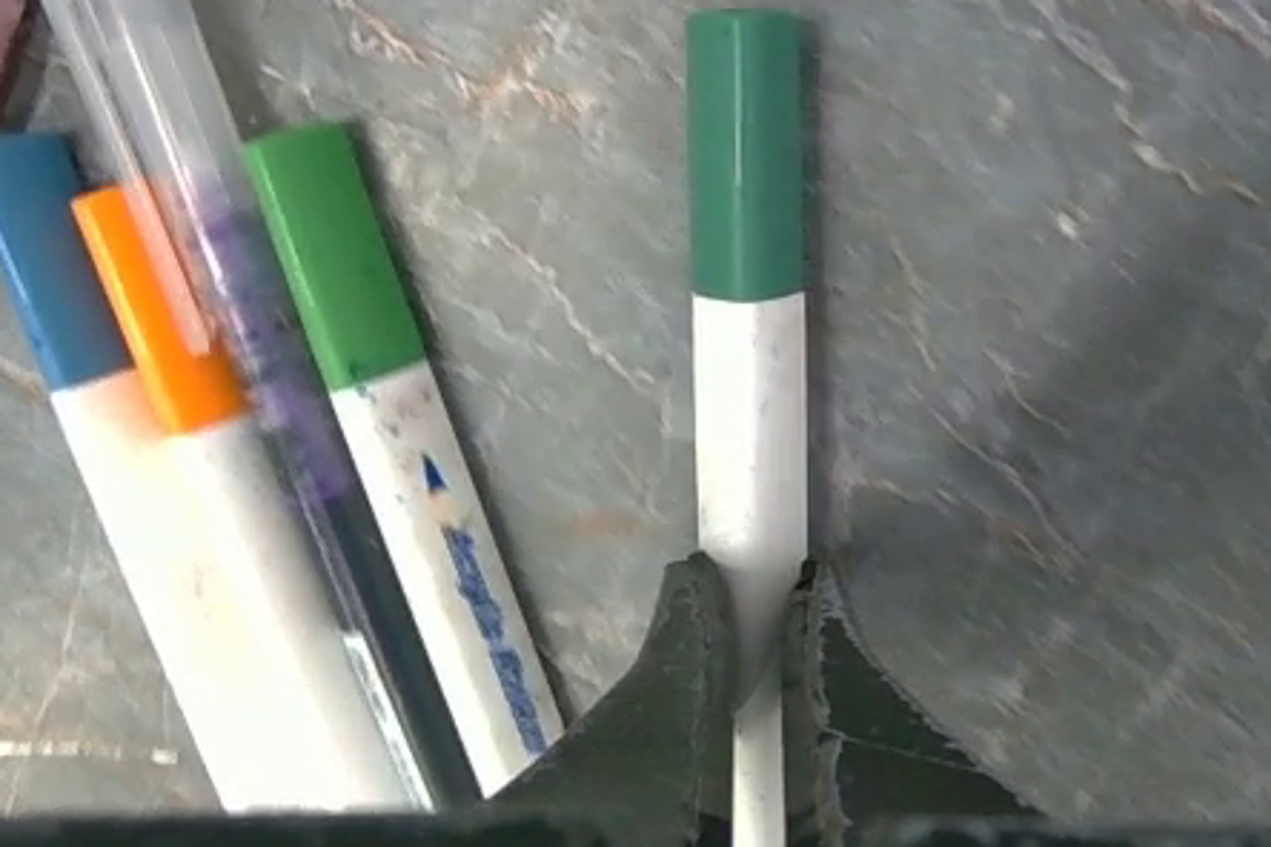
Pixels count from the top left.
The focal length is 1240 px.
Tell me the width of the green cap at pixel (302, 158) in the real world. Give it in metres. 0.012 m
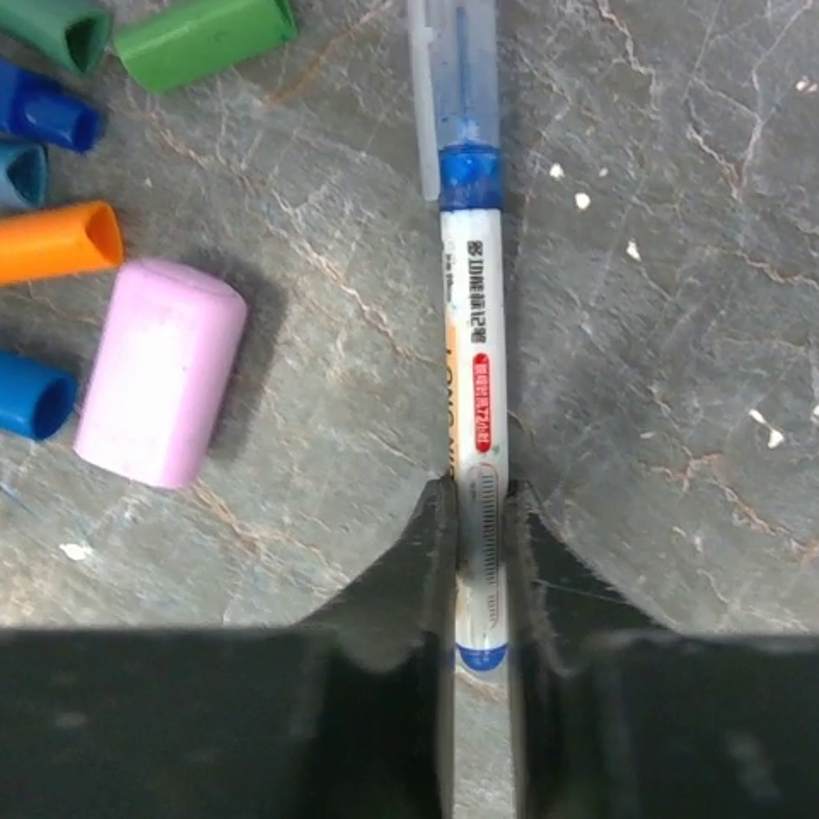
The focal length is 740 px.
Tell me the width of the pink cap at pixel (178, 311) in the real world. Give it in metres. 0.023 m
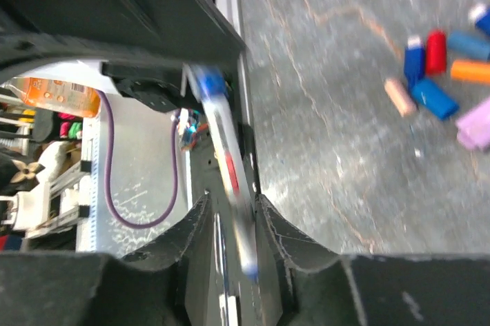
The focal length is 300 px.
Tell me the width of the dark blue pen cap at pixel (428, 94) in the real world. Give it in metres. 0.015 m
